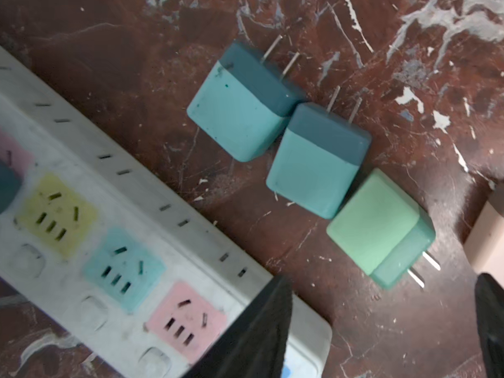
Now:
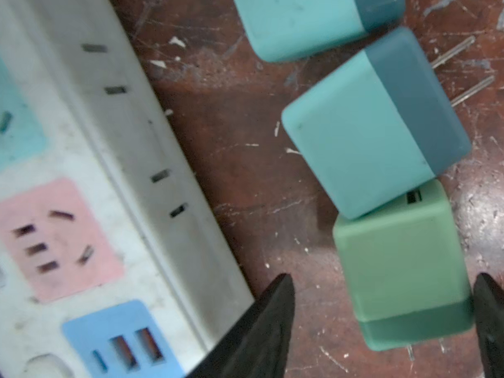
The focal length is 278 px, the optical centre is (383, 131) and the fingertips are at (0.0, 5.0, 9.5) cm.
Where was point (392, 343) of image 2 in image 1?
[397, 275]
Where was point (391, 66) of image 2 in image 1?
[303, 126]
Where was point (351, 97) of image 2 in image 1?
[292, 152]
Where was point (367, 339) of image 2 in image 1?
[382, 283]
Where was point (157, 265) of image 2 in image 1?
[242, 304]
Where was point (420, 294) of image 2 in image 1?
[391, 235]
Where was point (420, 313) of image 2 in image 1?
[398, 247]
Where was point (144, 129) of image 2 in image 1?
[206, 236]
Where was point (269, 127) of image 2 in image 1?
[271, 197]
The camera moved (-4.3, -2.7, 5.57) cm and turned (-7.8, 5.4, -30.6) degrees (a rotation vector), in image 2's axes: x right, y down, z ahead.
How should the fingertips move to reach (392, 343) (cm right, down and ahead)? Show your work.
Match in image 1: (397, 275)
Lens distortion: small
Corrected for the turn = (397, 275) rotated by (7.8, -5.4, 30.6) degrees = (310, 214)
Parallax in y = 214 - 343 = -129 px
Pixels from centre = 214 - 131 = 83 px
Depth = (focal length * move down - pixels from centre * move ahead) / parallax = (278 * (-2.7) - 83 * 5.57) / (-129) = (-750.6 - 462.31) / (-129) = -1212.91 / (-129) = 9.4 cm
Right of the camera ≈ 0.3 cm
Down from the camera ≈ 6.7 cm
From the fingertips = (right, down, depth) - fingertips = (0.3, 6.7, 9.4) - (0.0, 5.0, 9.5) = (0.3, 1.7, -0.1) cm
Would closing now pinch that exact spot? maybe
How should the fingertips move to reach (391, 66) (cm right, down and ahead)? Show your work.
Match in image 1: (303, 126)
Lens distortion: small
Corrected for the turn = (303, 126) rotated by (7.8, -5.4, 30.6) degrees = (298, 39)
Parallax in x = 298 - 391 = -93 px
Pixels from centre = 298 - 383 = -85 px
Depth = (focal length * move right - pixels from centre * move ahead) / parallax = (278 * (-4.3) - (-85) * 5.57) / (-93) = (-1195.4 - (-473.45)) / (-93) = -721.95 / (-93) = 7.8 cm
Right of the camera = (x - centre x) * depth / focal length = (391 - 383) * 7.8 / 278 = 0.2 cm
Down from the camera = (y - centre y) * depth / focal length = (66 - 131) * 7.8 / 278 = -1.8 cm
From the fingertips = (right, down, depth) - fingertips = (0.2, -1.8, 7.8) - (0.0, 5.0, 9.5) = (0.2, -6.8, -1.7) cm
Would closing now pinch that exact spot? no
